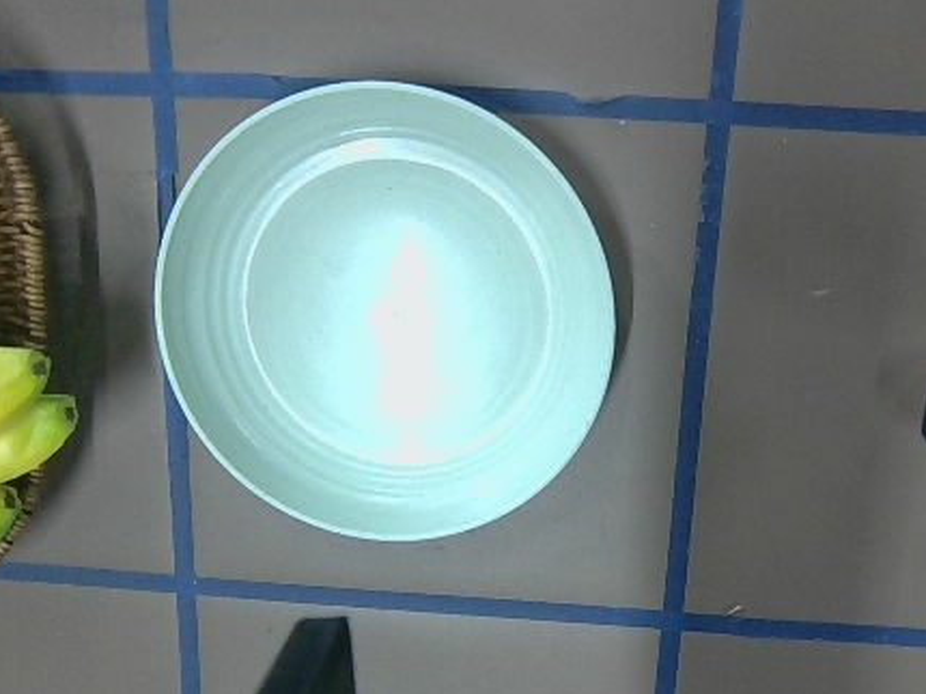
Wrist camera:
- object width the plate near (384, 302): 194 millimeters.
